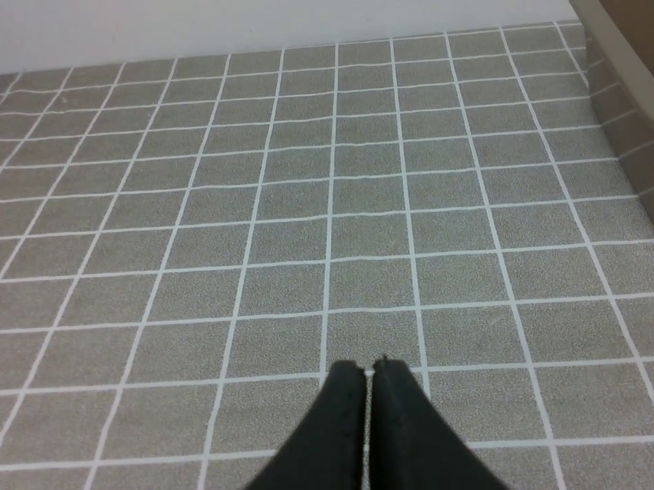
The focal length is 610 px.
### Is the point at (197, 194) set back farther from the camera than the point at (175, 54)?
no

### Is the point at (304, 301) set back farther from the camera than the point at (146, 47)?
no

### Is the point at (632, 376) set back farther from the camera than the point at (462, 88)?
no

